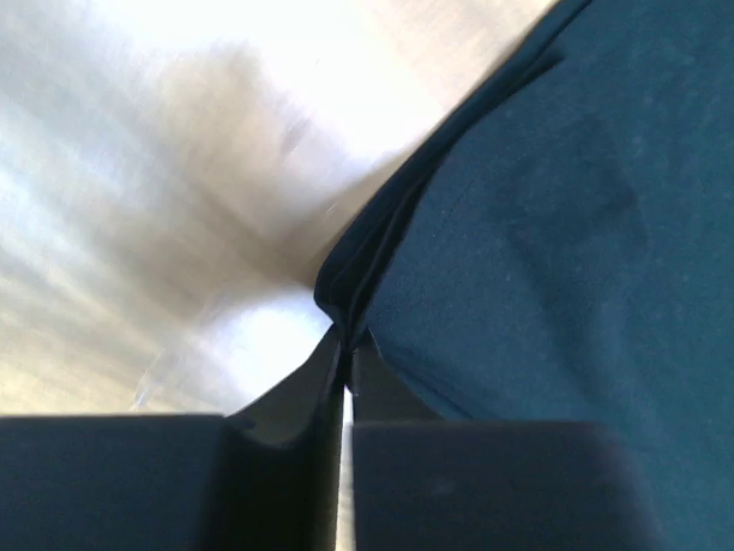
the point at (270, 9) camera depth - 0.131 m.
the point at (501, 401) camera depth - 0.202 m.
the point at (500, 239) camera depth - 0.179 m.
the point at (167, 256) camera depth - 0.147 m.
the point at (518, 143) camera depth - 0.169 m.
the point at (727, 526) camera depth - 0.274 m.
